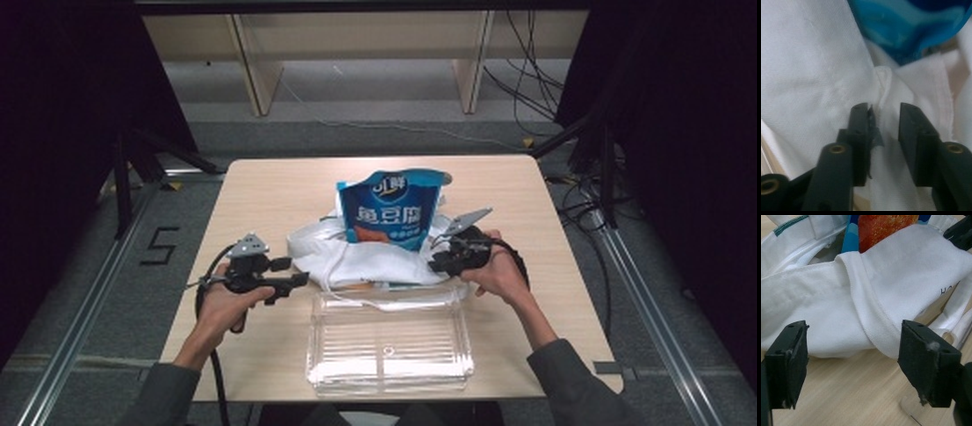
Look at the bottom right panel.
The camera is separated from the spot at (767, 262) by 14.6 cm.
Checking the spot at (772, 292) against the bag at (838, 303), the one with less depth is the spot at (772, 292).
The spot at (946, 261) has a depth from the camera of 19.8 cm.
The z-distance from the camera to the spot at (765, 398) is 5.0 cm.
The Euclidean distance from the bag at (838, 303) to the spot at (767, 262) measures 6.8 cm.
